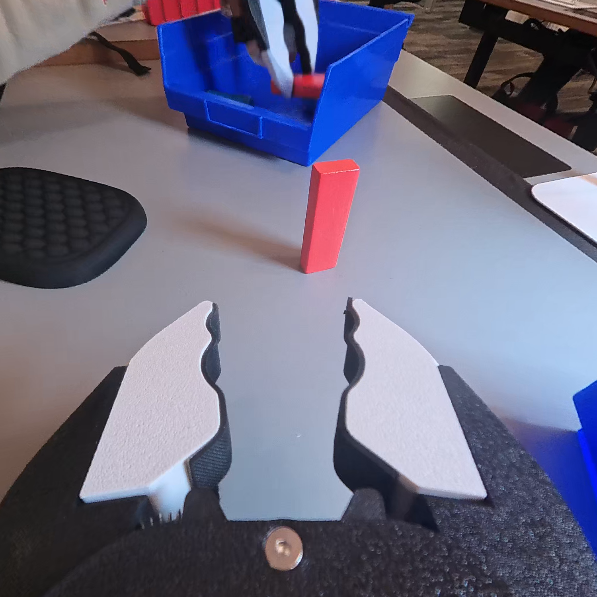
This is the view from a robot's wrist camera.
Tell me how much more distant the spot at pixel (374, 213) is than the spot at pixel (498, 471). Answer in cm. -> 28.7 centimetres
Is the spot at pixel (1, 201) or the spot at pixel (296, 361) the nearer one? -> The spot at pixel (296, 361)
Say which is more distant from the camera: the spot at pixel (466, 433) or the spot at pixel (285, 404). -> The spot at pixel (285, 404)
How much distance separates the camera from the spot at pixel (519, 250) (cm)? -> 32.8 centimetres
